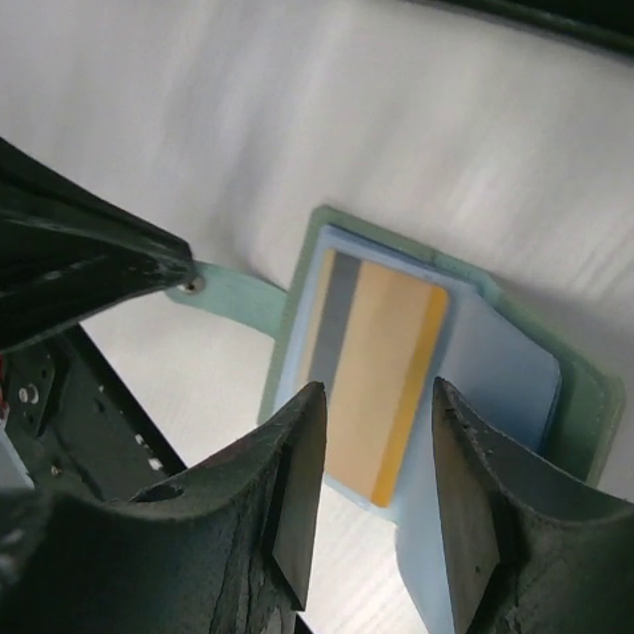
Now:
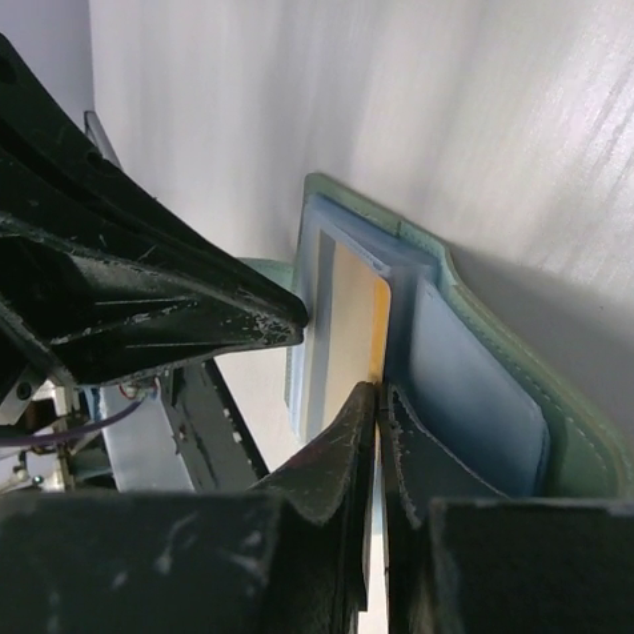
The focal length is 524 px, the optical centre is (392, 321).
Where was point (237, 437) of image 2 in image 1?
[156, 464]
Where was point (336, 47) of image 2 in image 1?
[365, 100]
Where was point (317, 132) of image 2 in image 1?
[330, 168]
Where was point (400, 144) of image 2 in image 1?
[437, 192]
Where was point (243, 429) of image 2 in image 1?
[166, 456]
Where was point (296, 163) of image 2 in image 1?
[295, 191]
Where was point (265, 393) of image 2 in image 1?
[214, 413]
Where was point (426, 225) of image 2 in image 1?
[462, 261]
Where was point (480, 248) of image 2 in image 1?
[518, 282]
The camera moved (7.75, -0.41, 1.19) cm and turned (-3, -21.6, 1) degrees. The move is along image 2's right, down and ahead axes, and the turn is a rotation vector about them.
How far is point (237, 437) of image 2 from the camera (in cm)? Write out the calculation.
Same point in image 1: (156, 464)
Lens distortion: small
With the camera's turn undone = (156, 464) rotated by (3, 21.6, -1) degrees = (371, 426)
Shift in x = 371 − 237 = 134 px
Pixels from centre = 371 − 392 = -21 px
Depth = (focal length × move right − pixels from centre × move ahead) / shift = (524 × 7.75 − (-21) × 1.19) / 134 = (4061 − (-24.99)) / 134 = 4085.99 / 134 = 30.5 cm
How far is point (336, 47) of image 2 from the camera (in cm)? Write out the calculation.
Same point in image 1: (365, 100)
Lens distortion: small
With the camera's turn undone = (365, 100) rotated by (3, 21.6, -1) degrees = (566, 53)
Shift in x = 566 − 336 = 230 px
Pixels from centre = 566 − 392 = 174 px
Depth = (focal length × move right − pixels from centre × move ahead) / shift = (524 × 7.75 − 174 × 1.19) / 230 = (4061 − 207.06) / 230 = 3853.94 / 230 = 16.8 cm
